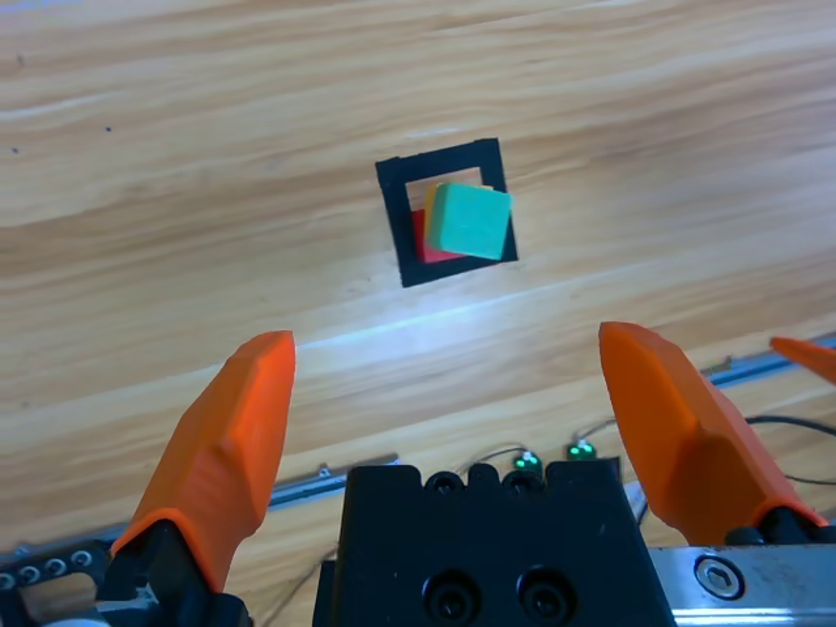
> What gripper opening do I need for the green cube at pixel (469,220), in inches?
2.4 inches
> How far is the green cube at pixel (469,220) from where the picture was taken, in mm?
341 millimeters
